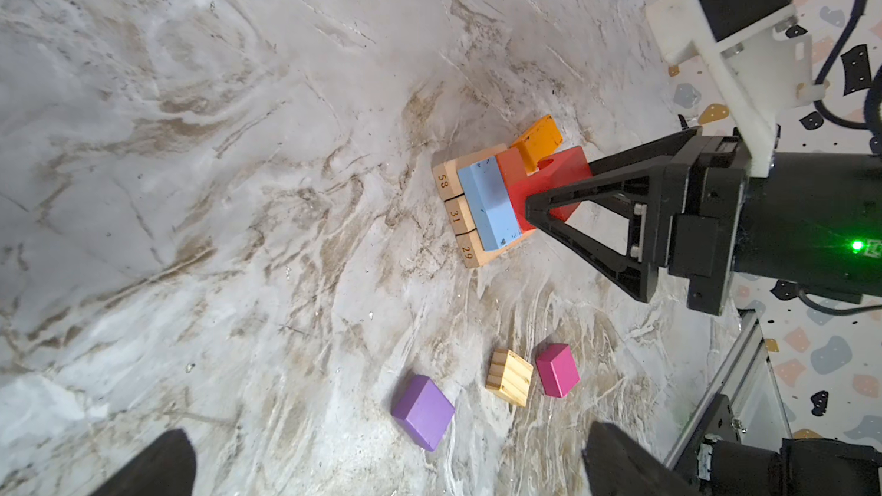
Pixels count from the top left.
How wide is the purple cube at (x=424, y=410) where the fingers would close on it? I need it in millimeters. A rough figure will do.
34
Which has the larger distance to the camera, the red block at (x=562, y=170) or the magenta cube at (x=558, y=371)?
magenta cube
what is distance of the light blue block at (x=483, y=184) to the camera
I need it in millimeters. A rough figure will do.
289
